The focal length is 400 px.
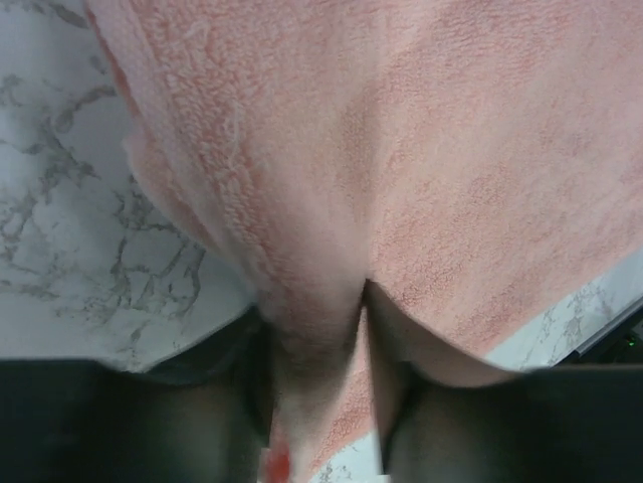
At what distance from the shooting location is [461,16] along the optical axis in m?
0.13

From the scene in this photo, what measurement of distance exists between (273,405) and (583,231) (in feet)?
0.70

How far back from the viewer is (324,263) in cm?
12.8

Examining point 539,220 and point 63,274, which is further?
point 539,220

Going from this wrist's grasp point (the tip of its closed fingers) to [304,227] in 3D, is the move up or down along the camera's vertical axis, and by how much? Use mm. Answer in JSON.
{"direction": "up", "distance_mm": 23}

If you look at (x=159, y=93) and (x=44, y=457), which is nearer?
(x=44, y=457)

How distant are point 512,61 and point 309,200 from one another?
102 millimetres

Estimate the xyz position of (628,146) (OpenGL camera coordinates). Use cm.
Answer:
(17.4, 5.6, -22.6)

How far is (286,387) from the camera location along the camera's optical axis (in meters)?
0.14

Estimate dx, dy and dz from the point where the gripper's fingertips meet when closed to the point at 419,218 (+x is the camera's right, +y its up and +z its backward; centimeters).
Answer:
(3.9, 2.8, -1.1)

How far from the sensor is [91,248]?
0.359 ft

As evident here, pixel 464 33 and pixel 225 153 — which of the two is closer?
pixel 225 153

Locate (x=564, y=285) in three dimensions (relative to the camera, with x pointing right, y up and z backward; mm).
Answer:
(155, -28, -255)

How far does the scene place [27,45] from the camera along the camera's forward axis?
8.5 centimetres

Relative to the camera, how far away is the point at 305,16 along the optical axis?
103 mm

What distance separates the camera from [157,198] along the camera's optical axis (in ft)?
0.36

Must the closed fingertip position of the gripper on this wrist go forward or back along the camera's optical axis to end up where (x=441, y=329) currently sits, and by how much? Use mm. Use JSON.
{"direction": "forward", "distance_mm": 52}

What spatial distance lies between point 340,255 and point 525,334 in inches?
9.38

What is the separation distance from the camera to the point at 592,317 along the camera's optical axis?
0.38m

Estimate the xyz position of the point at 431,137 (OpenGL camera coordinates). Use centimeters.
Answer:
(3.9, 4.0, -14.7)

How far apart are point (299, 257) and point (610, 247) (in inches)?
9.75

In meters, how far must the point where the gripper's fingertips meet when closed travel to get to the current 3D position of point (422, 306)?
0.06

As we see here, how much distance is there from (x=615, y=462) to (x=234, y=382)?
2.35 inches

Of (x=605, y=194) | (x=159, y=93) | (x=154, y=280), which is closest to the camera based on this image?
(x=159, y=93)

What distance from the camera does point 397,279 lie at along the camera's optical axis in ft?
0.55

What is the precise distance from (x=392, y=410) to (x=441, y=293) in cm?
10.9

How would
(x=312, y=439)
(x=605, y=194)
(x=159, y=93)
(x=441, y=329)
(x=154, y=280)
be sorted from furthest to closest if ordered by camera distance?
(x=605, y=194) > (x=441, y=329) > (x=312, y=439) > (x=154, y=280) > (x=159, y=93)
